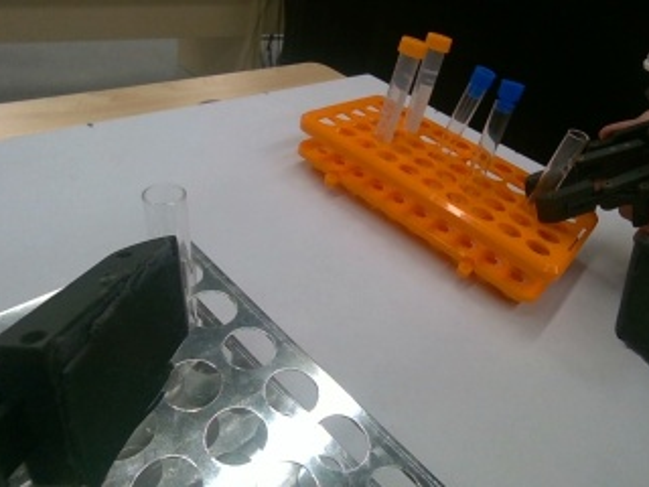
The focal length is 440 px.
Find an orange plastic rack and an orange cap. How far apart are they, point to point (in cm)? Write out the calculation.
Orange plastic rack: at (463, 207), depth ≈ 32.2 cm
Orange cap: at (412, 47), depth ≈ 33.4 cm
Difference in the image plane ≈ 12.8 cm
Depth difference = 33.4 − 32.2 = 1.2 cm
Straight-line distance = √(difference in the image plane² + depth difference²) = √(12.8² + 1.2²) = 12.9 cm
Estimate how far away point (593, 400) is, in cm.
27.3
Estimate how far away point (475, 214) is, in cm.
32.9
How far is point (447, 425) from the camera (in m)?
0.239
